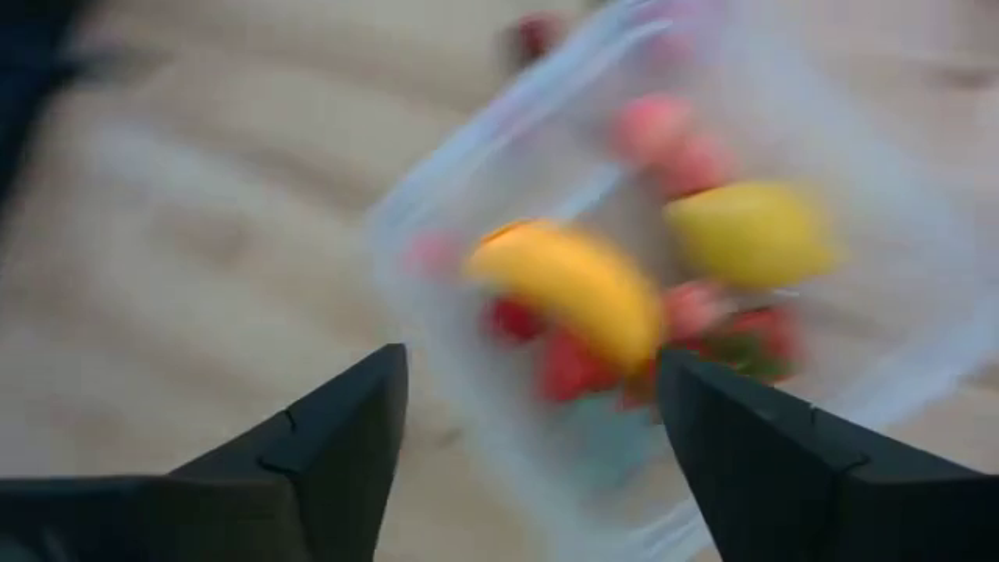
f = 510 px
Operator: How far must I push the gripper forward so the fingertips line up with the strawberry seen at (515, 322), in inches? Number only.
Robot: 4.5
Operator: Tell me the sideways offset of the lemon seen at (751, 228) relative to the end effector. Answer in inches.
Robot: 3.6 to the right
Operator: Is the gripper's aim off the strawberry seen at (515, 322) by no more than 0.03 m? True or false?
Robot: False
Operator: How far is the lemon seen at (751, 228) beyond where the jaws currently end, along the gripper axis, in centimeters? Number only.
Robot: 10.3
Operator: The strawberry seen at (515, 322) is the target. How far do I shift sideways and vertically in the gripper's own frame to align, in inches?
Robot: 0.1 to the left / 1.7 down
